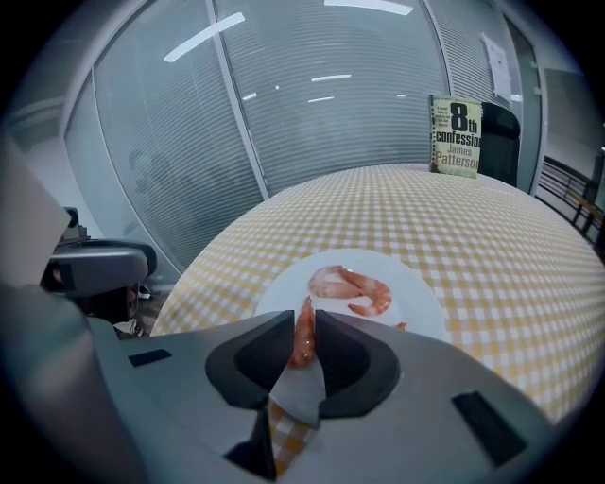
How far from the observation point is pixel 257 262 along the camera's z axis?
199 mm

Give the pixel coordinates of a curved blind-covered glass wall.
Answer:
(283, 103)

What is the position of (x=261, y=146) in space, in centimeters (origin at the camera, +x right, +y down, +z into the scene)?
(-19.5, -43.7, 57.8)

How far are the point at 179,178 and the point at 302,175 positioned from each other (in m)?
0.708

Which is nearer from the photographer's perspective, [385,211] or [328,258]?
[328,258]

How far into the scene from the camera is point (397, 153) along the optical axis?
0.571 meters

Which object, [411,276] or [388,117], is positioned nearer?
[411,276]

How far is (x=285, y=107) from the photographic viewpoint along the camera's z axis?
18.90 inches

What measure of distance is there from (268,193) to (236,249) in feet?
1.759

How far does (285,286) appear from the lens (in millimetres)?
142

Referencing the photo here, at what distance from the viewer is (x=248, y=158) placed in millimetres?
605

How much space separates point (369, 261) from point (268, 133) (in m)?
0.684

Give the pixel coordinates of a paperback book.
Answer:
(456, 135)

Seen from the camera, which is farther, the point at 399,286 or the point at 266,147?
the point at 266,147

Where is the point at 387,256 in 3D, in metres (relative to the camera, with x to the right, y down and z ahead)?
(0.088, 0.017, 0.137)

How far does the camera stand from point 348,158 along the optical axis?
0.607 m

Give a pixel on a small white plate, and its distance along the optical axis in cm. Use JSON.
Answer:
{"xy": [420, 301], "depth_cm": 9.4}

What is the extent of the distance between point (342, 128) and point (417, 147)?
0.410 metres

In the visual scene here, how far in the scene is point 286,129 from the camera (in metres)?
0.540

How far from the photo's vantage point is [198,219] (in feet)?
2.576
